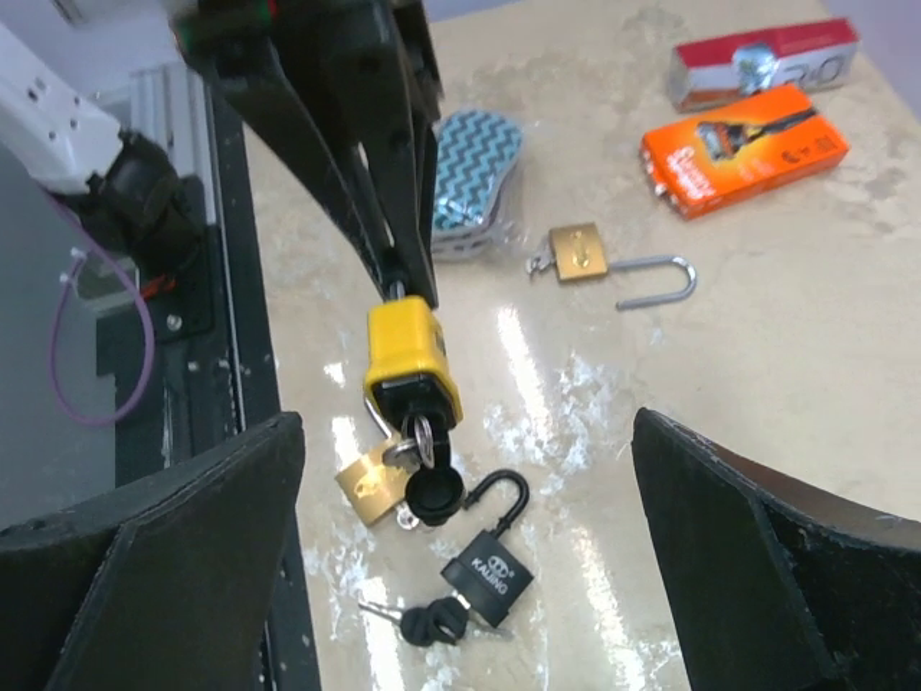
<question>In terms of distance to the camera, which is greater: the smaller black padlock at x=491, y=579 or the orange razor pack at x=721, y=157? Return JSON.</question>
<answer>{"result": "orange razor pack"}</answer>
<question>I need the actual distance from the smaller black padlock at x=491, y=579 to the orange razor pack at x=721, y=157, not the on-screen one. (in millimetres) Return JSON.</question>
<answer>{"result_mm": 452}</answer>
